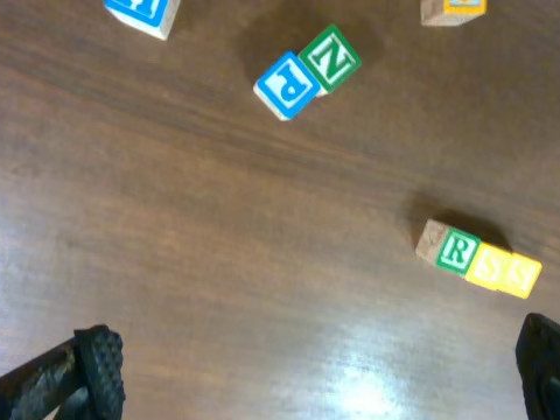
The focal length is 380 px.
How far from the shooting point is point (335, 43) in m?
0.232

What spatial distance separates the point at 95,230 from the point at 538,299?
14.62 inches

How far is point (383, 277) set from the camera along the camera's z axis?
30.1cm

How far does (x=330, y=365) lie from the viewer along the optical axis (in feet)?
1.018

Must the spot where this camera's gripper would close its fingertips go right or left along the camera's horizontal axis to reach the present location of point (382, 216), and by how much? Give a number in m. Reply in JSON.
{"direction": "right", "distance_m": 0.074}

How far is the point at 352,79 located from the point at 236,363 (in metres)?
0.232

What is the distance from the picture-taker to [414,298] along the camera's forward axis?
30.9cm

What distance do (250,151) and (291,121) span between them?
35 mm

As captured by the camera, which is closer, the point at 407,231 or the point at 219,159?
the point at 219,159

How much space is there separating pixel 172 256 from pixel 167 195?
0.044 metres

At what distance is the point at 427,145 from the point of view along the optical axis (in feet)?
0.935

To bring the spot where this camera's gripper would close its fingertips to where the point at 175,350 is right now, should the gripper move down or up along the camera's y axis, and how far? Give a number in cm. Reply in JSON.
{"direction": "down", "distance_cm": 7.2}

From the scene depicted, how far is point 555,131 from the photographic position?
0.298 meters

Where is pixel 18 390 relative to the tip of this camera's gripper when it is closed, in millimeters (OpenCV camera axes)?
(-50, -3, -29)

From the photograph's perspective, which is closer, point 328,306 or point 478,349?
point 328,306

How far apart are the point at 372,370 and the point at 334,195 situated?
0.512 feet

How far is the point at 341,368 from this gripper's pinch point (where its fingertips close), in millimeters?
242

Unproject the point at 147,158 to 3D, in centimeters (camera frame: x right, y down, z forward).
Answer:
(-8.9, -3.5, 26.1)

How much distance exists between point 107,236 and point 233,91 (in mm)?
131

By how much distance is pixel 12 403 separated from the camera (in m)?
0.064

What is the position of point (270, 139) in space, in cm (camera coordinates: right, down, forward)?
(-0.7, -5.0, 26.9)

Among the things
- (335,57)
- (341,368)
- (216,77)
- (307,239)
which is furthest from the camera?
(341,368)

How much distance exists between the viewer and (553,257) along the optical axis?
320mm

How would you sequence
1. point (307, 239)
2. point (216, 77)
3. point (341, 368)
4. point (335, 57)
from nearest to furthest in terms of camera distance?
1. point (335, 57)
2. point (216, 77)
3. point (307, 239)
4. point (341, 368)

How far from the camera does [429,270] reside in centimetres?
30.6

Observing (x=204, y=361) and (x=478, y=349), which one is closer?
(x=204, y=361)

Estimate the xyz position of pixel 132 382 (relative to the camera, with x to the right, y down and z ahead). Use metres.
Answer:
(-0.110, 0.129, 0.290)
